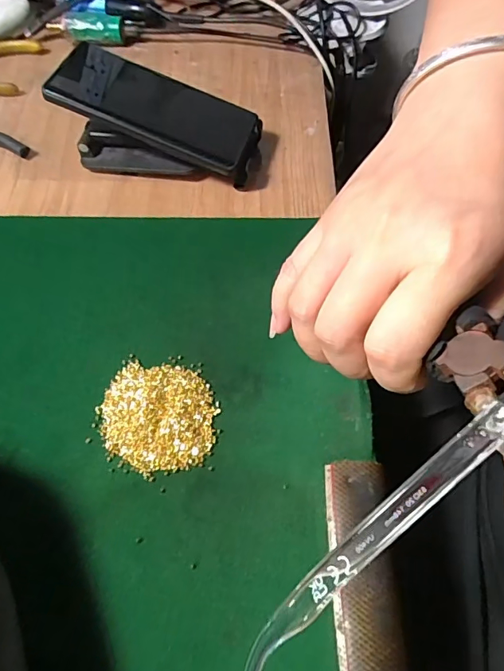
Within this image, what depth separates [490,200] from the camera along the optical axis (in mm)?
147

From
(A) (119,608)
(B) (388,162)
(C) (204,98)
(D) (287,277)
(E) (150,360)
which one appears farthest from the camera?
(C) (204,98)

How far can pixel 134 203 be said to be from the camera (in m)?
0.387

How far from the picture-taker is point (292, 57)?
480 millimetres

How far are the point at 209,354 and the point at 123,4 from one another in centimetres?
42.5

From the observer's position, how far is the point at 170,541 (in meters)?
0.265

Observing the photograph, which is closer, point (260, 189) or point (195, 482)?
point (195, 482)

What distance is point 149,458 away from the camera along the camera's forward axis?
0.282 m

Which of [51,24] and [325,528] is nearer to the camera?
[325,528]

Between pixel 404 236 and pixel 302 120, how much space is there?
33.3 centimetres

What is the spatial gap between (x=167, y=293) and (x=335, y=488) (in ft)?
0.596

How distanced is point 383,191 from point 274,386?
0.560ft

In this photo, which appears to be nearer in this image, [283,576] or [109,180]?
[283,576]

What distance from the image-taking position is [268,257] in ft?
1.185

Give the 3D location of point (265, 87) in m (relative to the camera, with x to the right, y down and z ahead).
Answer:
(0.013, -0.250, 0.459)

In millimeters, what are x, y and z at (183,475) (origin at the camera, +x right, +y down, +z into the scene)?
(-42, 87, 282)

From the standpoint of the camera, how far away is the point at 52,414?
30.2 centimetres

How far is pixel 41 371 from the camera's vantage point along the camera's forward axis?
0.316 metres

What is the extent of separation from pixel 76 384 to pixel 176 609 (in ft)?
0.504

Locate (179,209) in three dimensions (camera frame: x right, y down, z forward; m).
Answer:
(-0.061, -0.107, 0.383)

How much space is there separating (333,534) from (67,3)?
0.584 metres

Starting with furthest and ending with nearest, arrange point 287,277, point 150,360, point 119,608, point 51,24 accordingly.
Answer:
point 51,24, point 150,360, point 119,608, point 287,277

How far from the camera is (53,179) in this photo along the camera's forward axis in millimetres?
404
